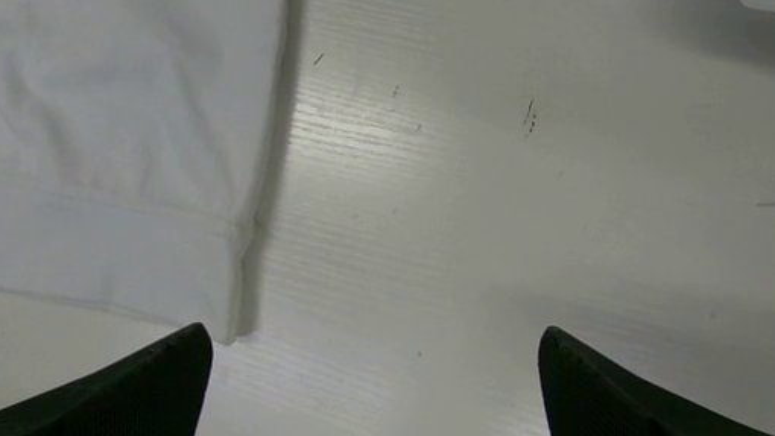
Along the gripper's pointing direction, how far is the fingertip plane from the white garment near x=90, y=44? Reply in plain English. Estimated 24.2 centimeters.
Please report the left/right offset of the white garment near x=90, y=44 from the gripper. Reply in plain English. 17.8 centimeters left or so.
